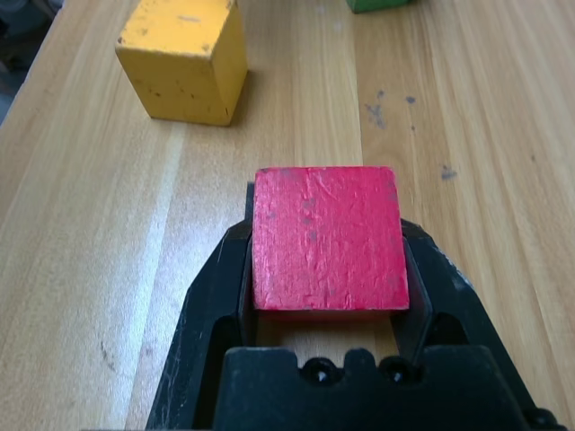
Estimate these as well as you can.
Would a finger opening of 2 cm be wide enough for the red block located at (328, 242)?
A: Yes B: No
B

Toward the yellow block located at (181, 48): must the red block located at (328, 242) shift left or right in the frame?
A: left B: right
A

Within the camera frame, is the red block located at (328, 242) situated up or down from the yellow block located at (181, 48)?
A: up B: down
B

